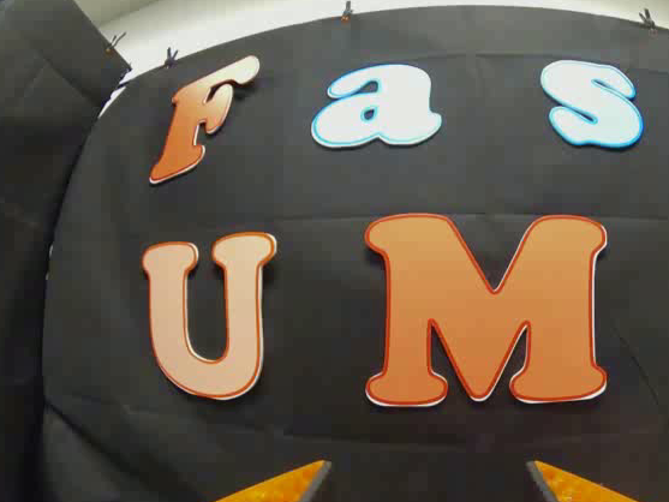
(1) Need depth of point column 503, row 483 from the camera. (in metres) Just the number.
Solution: 0.483
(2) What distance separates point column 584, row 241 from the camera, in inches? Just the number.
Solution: 19.9
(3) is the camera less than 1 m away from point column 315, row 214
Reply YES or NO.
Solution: YES
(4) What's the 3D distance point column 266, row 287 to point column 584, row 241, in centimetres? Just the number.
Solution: 52.7
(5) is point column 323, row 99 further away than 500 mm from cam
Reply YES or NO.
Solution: YES
